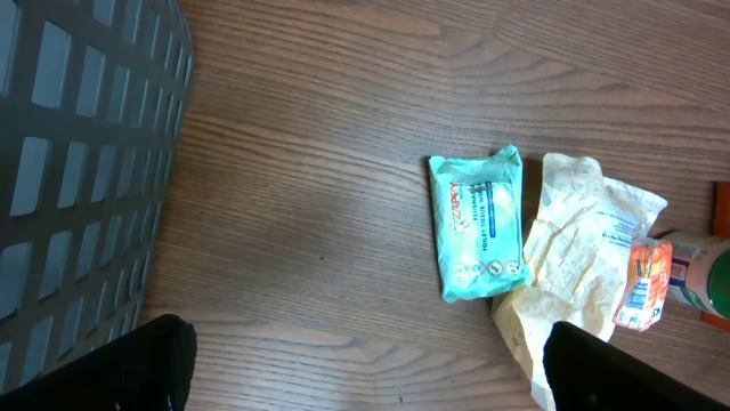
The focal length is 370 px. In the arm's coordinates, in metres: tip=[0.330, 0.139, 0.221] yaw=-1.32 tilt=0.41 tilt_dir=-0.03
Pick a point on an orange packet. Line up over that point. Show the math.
Orange packet: at (637, 314)
Going straight down, the gripper lands at: (335, 228)
Gap right in the image ≈ 0.254 m
Gap up in the image ≈ -0.070 m
Image right, in the arm's axes = (cos(yaw), sin(yaw)) = (cos(-1.32), sin(-1.32)) = (0.248, -0.969)
Image up, in the arm's axes = (-sin(yaw), cos(yaw)) = (0.969, 0.248)
Move = gap right × image right + gap up × image up = 0.254 × (0.248, -0.969) + (-0.070) × (0.969, 0.248) = (-0.005, -0.263) m
Target = tip + move = (0.330, 0.139) + (-0.005, -0.263) = (0.325, -0.124) m
Length of the move = √((-0.005)² + (-0.263)²) = 0.263 m
Lined up already (within 0.02 m)? 0.263 ≥ 0.02, so no
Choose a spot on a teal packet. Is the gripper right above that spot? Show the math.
Teal packet: at (477, 183)
Going straight down, the gripper lands at: (335, 228)
Gap right in the image ≈ 0.116 m
Gap up in the image ≈ 0.039 m
Image right, in the arm's axes = (cos(yaw), sin(yaw)) = (cos(-1.32), sin(-1.32)) = (0.248, -0.969)
Image up, in the arm's axes = (-sin(yaw), cos(yaw)) = (0.969, 0.248)
Move = gap right × image right + gap up × image up = 0.116 × (0.248, -0.969) + 0.039 × (0.969, 0.248) = (0.067, -0.103) m
Target = tip + move = (0.330, 0.139) + (0.067, -0.103) = (0.397, 0.036) m
Length of the move = √(0.067² + (-0.103)²) = 0.123 m
Lined up (within 0.02 m)? 0.123 ≥ 0.02, so no
